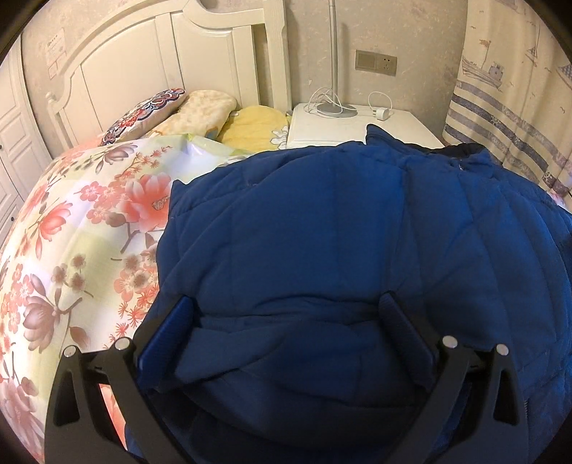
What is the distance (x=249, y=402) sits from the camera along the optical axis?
0.069 metres

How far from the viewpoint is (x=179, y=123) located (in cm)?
56.6

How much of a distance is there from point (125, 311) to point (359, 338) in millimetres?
163

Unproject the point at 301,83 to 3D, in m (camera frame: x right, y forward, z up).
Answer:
(0.064, 0.755, 0.603)

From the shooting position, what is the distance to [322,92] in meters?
0.779

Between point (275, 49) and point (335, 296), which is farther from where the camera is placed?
point (275, 49)

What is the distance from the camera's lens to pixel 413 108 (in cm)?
75.7

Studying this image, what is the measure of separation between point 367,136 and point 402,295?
20.6 centimetres

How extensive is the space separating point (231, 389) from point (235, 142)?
664 millimetres

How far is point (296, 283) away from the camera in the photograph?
3.81 inches

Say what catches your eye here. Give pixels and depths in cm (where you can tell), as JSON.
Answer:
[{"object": "floral bedspread", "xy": [70, 232]}, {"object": "yellow blanket", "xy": [258, 127], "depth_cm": 66.6}, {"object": "white headboard", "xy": [142, 62]}, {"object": "striped curtain", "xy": [510, 105]}, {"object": "large blue quilted jacket", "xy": [341, 228], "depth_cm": 10.7}, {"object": "wardrobe", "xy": [12, 141]}]

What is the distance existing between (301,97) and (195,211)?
34.58 inches

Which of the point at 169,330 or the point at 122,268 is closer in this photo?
the point at 169,330

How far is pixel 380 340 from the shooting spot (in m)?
0.086

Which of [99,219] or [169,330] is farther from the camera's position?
[99,219]

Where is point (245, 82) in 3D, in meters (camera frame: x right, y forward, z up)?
(-0.162, 0.734, 0.596)

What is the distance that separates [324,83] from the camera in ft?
2.452

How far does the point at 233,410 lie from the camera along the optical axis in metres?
0.068
